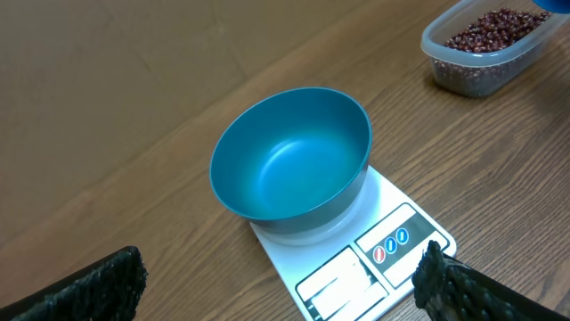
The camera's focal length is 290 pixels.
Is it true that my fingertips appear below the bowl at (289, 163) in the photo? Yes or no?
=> yes
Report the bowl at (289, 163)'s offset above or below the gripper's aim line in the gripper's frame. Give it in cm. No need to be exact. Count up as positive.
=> -9
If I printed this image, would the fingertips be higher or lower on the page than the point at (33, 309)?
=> higher
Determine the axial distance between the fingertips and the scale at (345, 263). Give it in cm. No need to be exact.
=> 14
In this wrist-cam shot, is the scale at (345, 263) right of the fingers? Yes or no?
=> yes
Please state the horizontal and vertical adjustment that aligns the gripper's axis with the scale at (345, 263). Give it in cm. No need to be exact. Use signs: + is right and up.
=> (6, -14)
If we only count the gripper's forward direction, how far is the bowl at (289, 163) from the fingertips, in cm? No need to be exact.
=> 25
